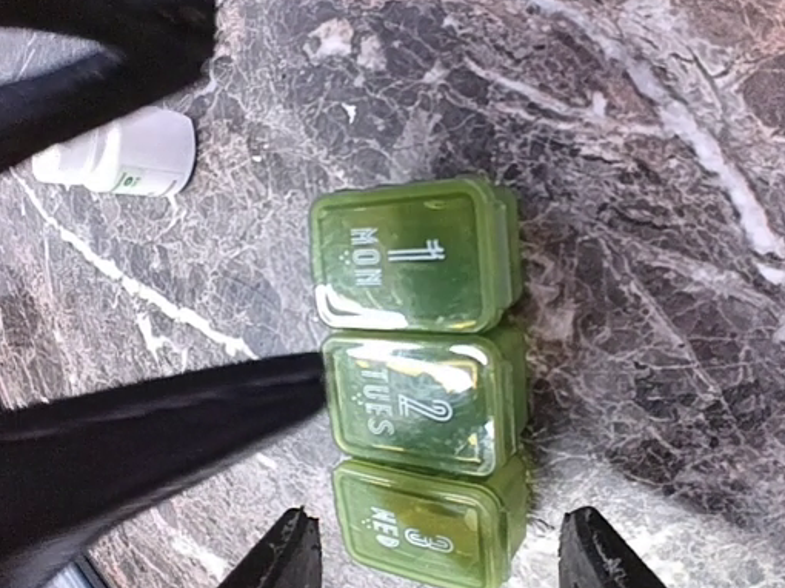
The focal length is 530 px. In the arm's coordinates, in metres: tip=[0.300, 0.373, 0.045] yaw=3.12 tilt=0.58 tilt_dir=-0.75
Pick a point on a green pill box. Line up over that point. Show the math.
Green pill box: at (410, 257)
Where the gripper would land: (449, 525)
Gap right in the picture ≈ -0.008 m
Gap up in the picture ≈ 0.054 m
Picture right, in the arm's axes = (cos(yaw), sin(yaw)) = (cos(3.12), sin(3.12)) = (-1.000, 0.022)
Picture up, in the arm's axes = (-sin(yaw), cos(yaw)) = (-0.022, -1.000)
Move = gap right × picture right + gap up × picture up = -0.008 × (-1.000, 0.022) + 0.054 × (-0.022, -1.000) = (0.007, -0.054) m
Target = tip + move = (0.300, 0.373) + (0.007, -0.054) = (0.307, 0.319) m
Length of the move = √(0.007² + (-0.054)²) = 0.054 m
Lined up before moving (within 0.02 m)? 0.054 ≥ 0.02, so no
